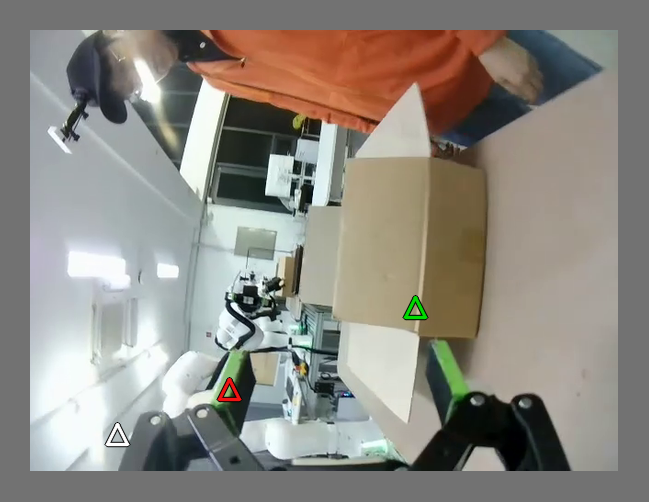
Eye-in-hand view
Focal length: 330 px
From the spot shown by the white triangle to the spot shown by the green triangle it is 3549 millimetres.
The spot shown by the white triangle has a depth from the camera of 2585 millimetres.
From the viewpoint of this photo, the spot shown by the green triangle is 425 millimetres away.
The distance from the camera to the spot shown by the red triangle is 111 millimetres.
